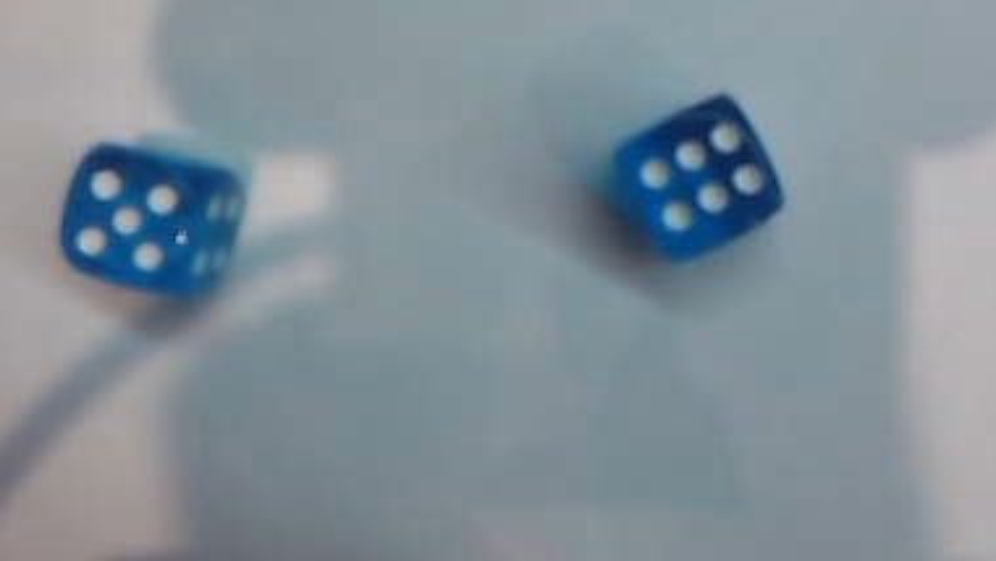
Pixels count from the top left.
camera to the blue dice seen at [693, 179] distance pls
Options: 4.0 in | 0.8 in | 1.8 in | 8.5 in
4.0 in
how wide the blue dice seen at [693, 179] is?
0.5 in
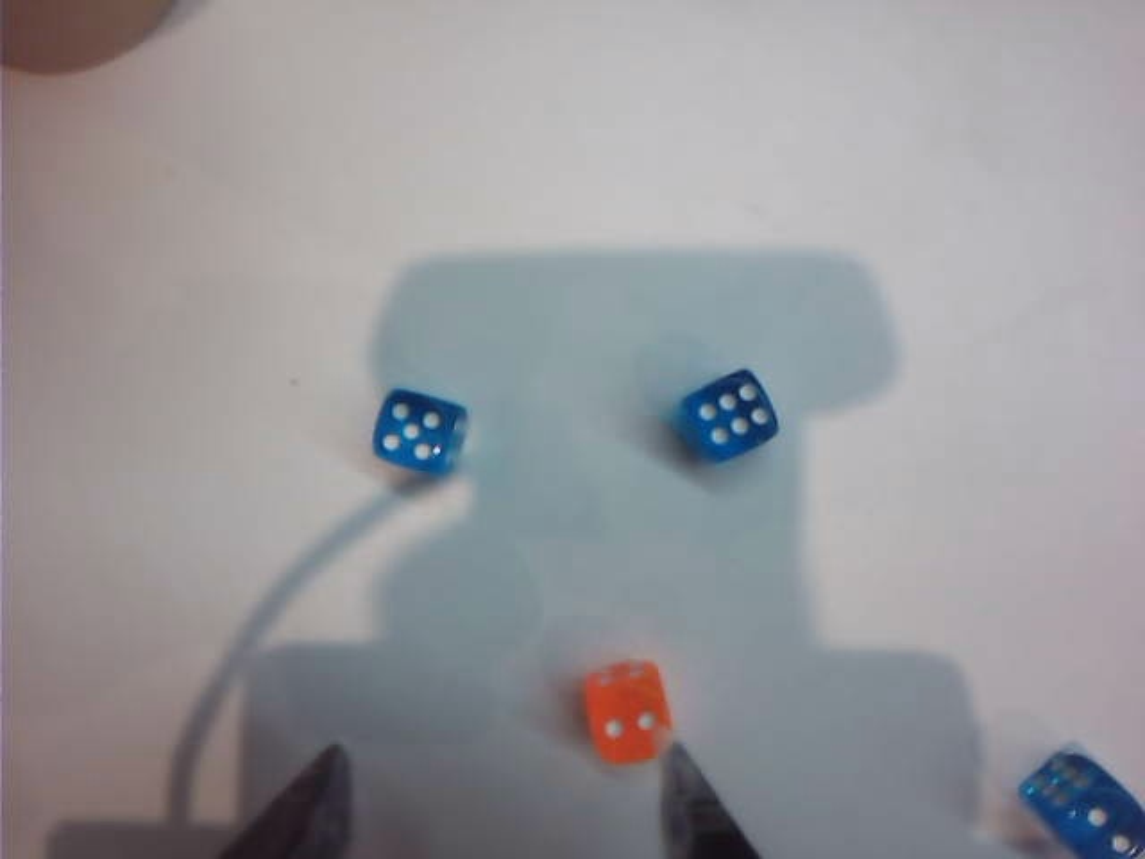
camera to the orange die distance pls
Options: 4.8 in | 2.4 in
4.8 in
how wide the orange die is?
Options: 0.5 in | 1.0 in | 2.0 in | 4.2 in
0.5 in
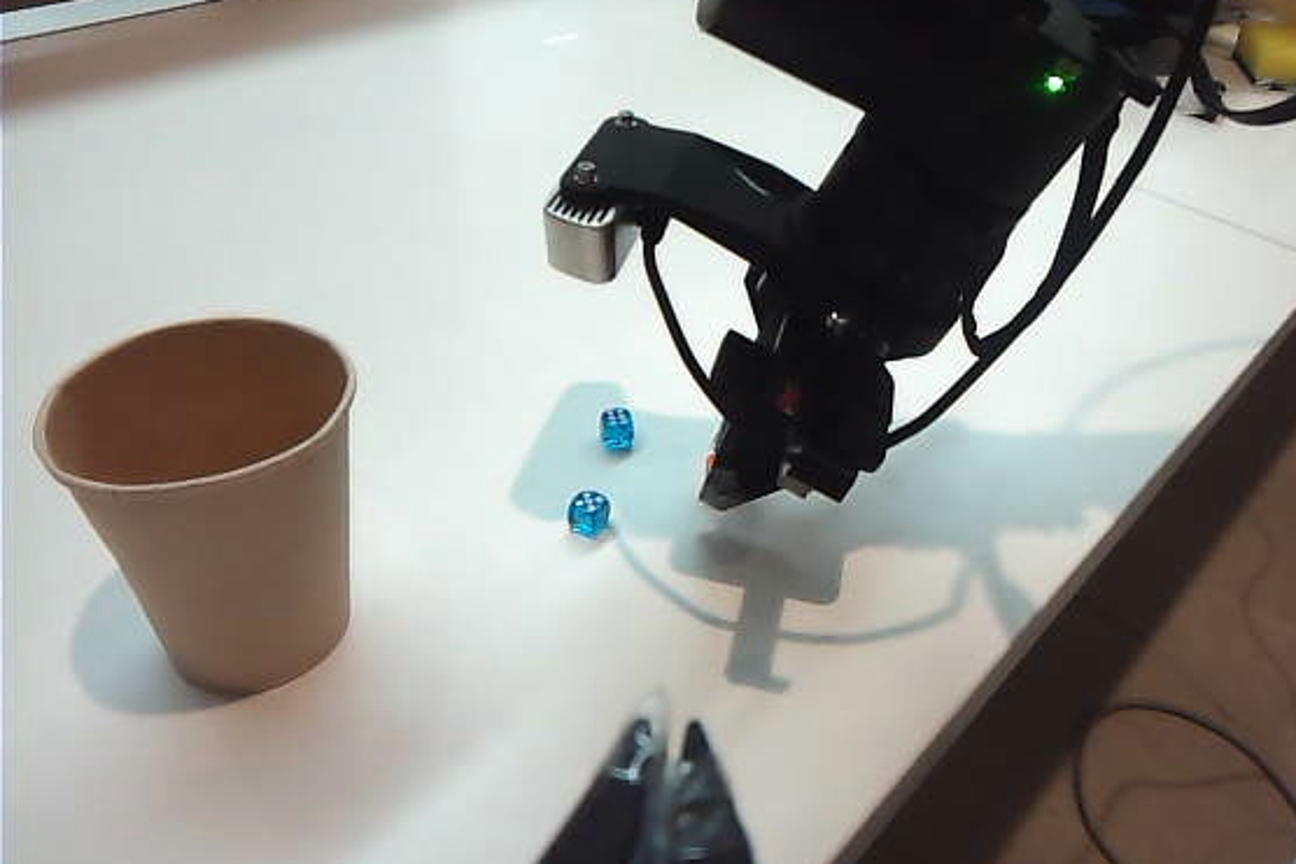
camera to the blue dice seen at [588, 513] distance pls
Options: 70.7 in | 32.4 in | 14.9 in
14.9 in
how wide the cup seen at [194, 441] is?
Options: 1.6 in | 2.7 in
2.7 in
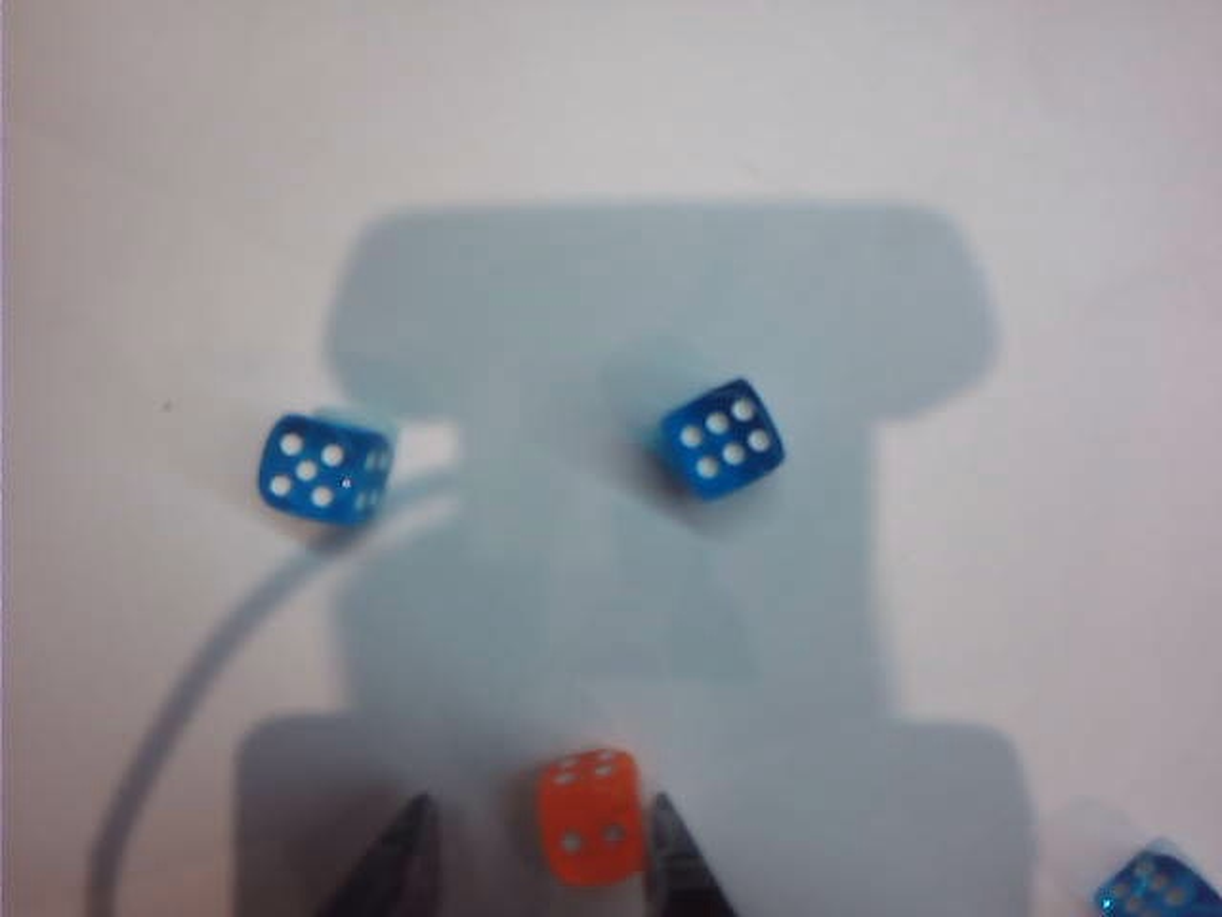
camera to the orange die distance pls
Options: 4.0 in | 8.4 in | 1.9 in | 0.9 in
4.0 in
